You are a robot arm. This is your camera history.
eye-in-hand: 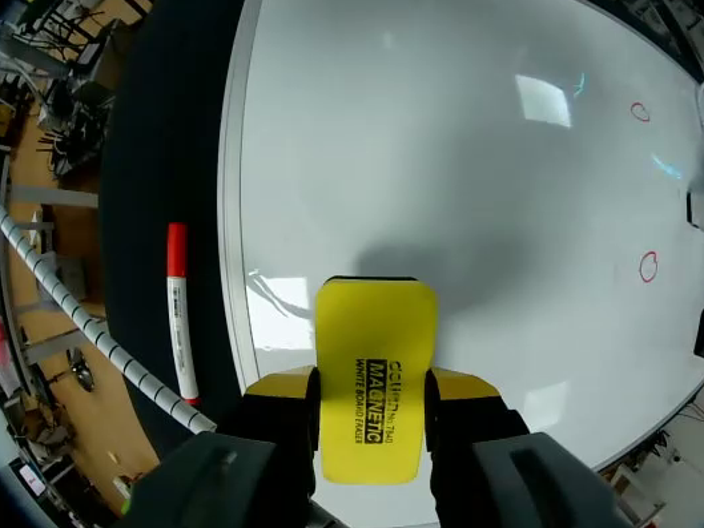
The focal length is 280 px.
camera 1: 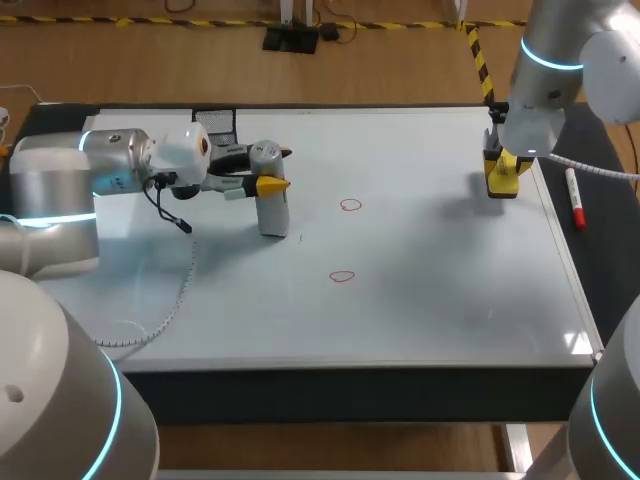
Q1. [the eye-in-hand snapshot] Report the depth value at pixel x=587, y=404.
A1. 166 mm

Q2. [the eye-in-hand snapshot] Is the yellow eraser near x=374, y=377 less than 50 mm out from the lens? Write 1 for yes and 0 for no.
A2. 0

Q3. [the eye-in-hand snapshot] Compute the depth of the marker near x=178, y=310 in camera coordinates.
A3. 174 mm

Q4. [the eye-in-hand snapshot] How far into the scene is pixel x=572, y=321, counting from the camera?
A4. 160 mm

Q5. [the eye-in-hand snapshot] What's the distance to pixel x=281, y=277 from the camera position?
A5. 170 mm

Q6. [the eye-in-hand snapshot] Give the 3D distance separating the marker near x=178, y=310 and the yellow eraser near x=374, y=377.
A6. 154 mm

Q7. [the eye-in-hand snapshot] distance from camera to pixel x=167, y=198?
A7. 175 mm

